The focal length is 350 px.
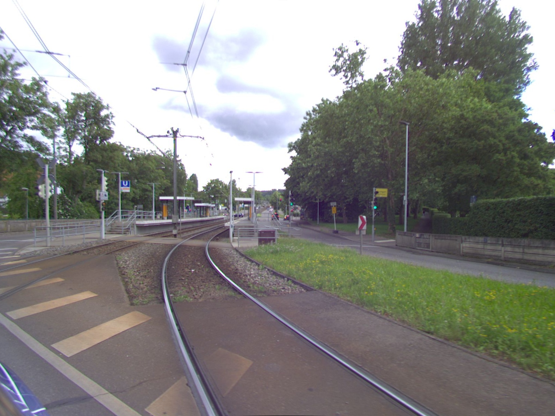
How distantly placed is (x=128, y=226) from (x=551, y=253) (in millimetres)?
27033

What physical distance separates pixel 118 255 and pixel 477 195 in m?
21.5

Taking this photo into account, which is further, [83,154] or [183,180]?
[183,180]

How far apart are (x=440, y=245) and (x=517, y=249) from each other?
13.3ft

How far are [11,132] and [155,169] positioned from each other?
38.1 m

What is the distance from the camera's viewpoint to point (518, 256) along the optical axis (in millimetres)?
12604

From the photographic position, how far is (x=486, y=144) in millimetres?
21547

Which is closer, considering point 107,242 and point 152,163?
point 107,242

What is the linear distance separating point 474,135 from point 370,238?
1054 centimetres

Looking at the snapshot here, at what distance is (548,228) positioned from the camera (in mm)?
15716

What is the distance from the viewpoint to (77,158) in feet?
146

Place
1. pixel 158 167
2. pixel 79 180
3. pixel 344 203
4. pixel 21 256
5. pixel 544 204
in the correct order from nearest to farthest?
pixel 21 256
pixel 544 204
pixel 79 180
pixel 344 203
pixel 158 167

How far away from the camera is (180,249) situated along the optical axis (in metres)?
16.1

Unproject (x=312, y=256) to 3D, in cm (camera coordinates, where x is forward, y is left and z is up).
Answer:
(1095, -111, -150)

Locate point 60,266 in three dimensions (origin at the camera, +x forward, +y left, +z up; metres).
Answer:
(9.86, 6.09, -1.61)

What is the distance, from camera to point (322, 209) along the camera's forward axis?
6399 cm

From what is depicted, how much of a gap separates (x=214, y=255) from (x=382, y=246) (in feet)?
38.4

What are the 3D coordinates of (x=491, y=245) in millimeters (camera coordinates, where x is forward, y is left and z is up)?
(13702, -8574, -1472)

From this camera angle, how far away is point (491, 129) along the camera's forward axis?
880 inches

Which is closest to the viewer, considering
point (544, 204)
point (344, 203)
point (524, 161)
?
point (544, 204)

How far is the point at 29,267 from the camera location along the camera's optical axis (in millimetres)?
9580

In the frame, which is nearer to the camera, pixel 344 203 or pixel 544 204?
pixel 544 204

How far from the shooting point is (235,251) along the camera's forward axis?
13863 mm
